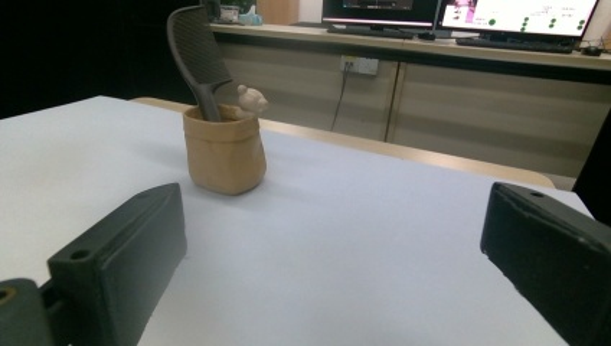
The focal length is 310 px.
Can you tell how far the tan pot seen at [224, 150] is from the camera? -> about 30.4 centimeters
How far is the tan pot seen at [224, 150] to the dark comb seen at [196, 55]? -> about 12.8 centimeters
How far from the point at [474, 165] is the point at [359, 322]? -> about 37.5 centimeters
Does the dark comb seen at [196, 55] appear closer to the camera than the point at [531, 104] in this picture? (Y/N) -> Y
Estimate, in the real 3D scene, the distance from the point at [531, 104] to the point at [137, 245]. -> about 153.9 centimeters
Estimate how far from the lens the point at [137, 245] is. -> about 6.7 centimeters
